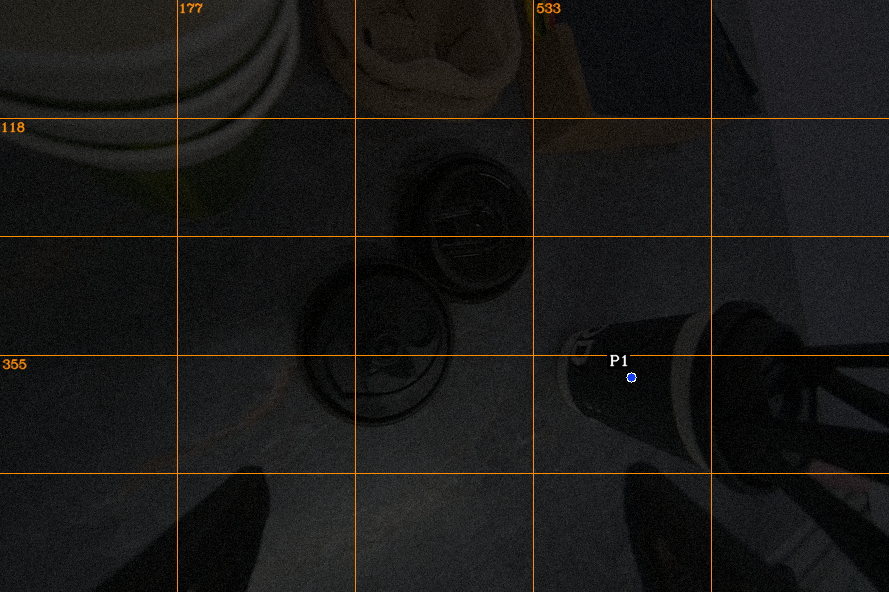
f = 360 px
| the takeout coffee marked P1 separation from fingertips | 0.166 meters |
